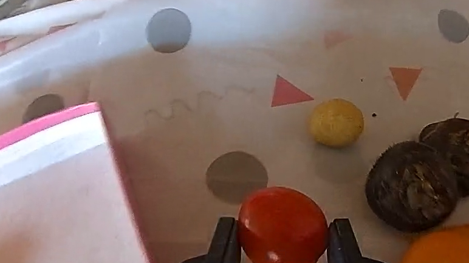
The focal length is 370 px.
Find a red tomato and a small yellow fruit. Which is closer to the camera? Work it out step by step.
Red tomato: pixel (285, 245), depth: about 10.3 cm
Small yellow fruit: pixel (335, 122), depth: about 19.0 cm
Depths: 10.3 < 19.0
Closer to the camera: red tomato
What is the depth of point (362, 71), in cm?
24.0
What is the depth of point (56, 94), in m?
0.211
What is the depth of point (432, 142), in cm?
18.8
